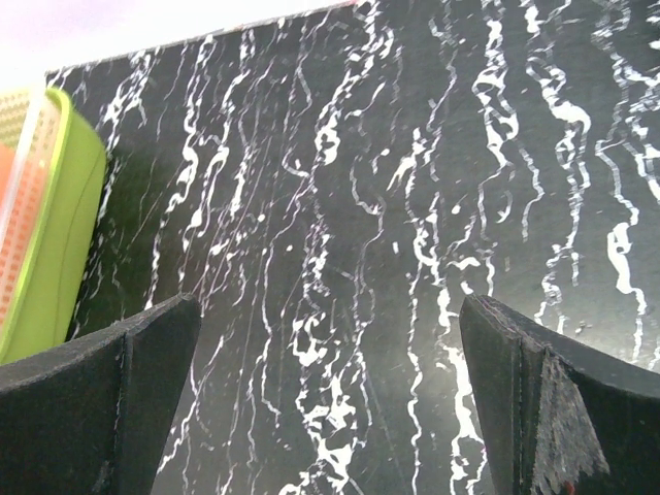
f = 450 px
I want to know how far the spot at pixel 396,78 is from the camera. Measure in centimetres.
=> 43.8 centimetres
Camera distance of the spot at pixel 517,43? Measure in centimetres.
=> 39.8 centimetres
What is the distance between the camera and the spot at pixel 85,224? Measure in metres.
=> 0.514 metres
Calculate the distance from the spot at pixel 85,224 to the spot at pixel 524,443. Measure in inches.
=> 20.8 inches
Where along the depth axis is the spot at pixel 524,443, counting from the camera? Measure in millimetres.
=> 96 millimetres
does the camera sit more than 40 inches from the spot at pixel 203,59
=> No
